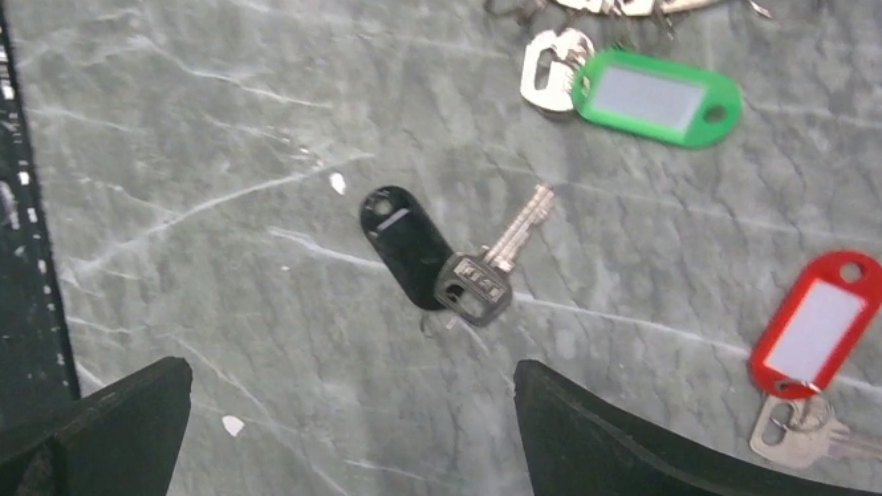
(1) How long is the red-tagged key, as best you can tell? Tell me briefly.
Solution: The real-world length of the red-tagged key comes to approximately 4.8 cm.
